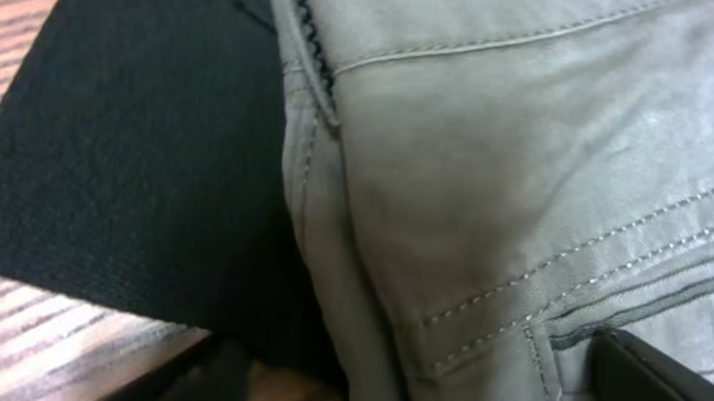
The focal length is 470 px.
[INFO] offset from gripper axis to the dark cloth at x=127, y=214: 6.1 cm left / 2.5 cm up
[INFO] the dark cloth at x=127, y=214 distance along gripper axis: 1.3 cm
